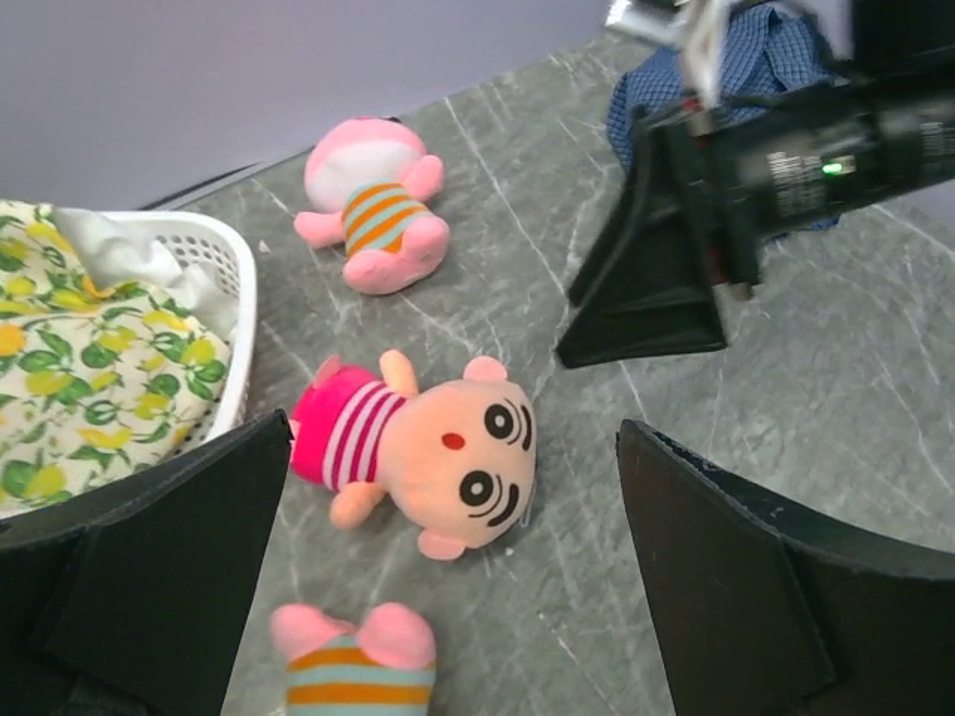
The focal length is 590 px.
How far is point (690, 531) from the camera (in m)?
0.100
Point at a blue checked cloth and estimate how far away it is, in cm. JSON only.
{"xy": [770, 58], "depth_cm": 60.0}
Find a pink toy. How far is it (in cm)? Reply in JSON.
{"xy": [373, 667], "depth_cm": 31.6}
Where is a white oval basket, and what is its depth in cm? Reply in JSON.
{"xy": [200, 239], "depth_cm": 45.1}
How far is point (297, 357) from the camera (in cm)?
49.2
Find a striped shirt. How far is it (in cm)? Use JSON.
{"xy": [379, 212], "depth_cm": 49.1}
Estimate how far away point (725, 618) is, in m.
0.086
